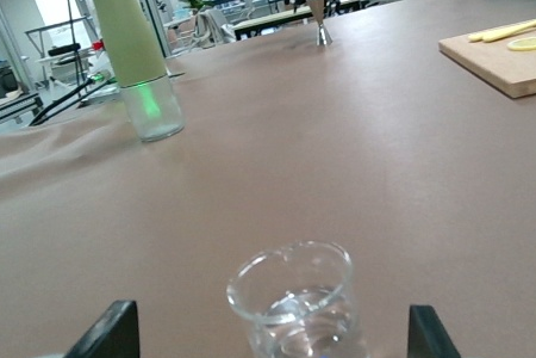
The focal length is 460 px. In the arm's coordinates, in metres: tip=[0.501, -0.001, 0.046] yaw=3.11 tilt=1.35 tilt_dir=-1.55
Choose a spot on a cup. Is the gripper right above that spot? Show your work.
Cup: pixel (290, 292)
Where the gripper would land: (286, 338)
Offset right in the picture: about -0.001 m
Offset up in the picture: about 0.037 m
Picture right, in the arm's axes = (cos(yaw), sin(yaw)) = (cos(3.11), sin(3.11)) = (-1.000, 0.032)
Picture up, in the arm's axes = (-sin(yaw), cos(yaw)) = (-0.032, -1.000)
Move = offset right * picture right + offset up * picture up = -0.001 * (-1.000, 0.032) + 0.037 * (-0.032, -1.000) = (0.000, -0.037) m
Target = tip + move = (0.501, -0.001) + (0.000, -0.037) = (0.501, -0.038) m
Distance to move = sqrt(0.000^2 + (-0.037)^2) = 0.037 m
Lined up (within 0.02 m)? 0.037 >= 0.02, so no
